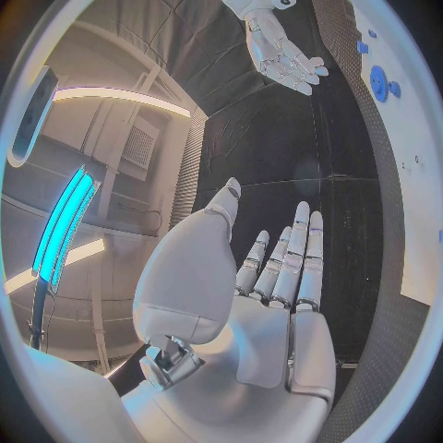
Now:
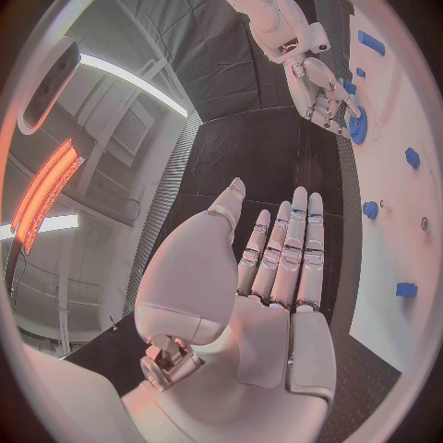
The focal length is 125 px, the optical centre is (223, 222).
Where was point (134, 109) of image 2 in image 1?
[137, 125]
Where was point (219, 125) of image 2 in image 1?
[225, 115]
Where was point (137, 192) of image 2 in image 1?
[156, 202]
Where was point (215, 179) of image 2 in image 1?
[233, 169]
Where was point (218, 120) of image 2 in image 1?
[223, 110]
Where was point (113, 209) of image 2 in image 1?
[136, 224]
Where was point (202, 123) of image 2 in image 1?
[207, 118]
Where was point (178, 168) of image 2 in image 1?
[192, 169]
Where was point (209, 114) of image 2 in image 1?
[213, 107]
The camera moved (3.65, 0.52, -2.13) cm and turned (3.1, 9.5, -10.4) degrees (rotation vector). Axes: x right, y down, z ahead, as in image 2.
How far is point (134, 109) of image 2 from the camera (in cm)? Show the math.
Same point in image 1: (137, 125)
Lens distortion: too large to triangulate
Depth: about 137.4 cm
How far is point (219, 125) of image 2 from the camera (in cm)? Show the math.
Same point in image 1: (225, 115)
Lens distortion: too large to triangulate
Depth: about 114.4 cm
